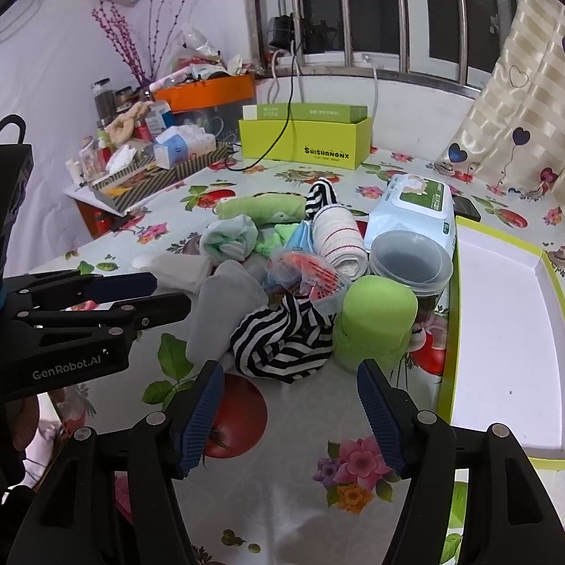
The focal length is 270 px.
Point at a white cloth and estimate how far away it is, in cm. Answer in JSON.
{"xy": [232, 238], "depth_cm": 26.8}
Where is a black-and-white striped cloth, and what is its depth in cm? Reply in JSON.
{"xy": [285, 344], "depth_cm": 18.1}
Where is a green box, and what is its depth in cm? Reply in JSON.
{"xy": [331, 144], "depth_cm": 45.7}
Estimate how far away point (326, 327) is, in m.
0.194
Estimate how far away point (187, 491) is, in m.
0.135
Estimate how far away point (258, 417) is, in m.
0.175
